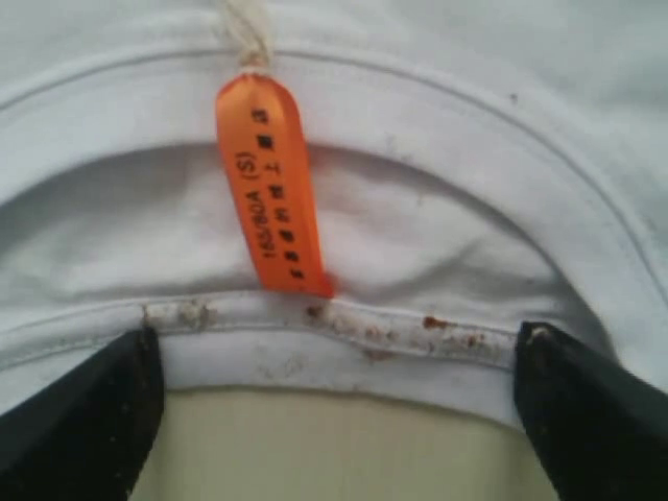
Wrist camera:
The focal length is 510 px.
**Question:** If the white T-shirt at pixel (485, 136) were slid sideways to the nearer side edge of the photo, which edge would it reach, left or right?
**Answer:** right

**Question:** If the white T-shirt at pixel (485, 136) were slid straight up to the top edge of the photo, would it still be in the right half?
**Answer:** yes

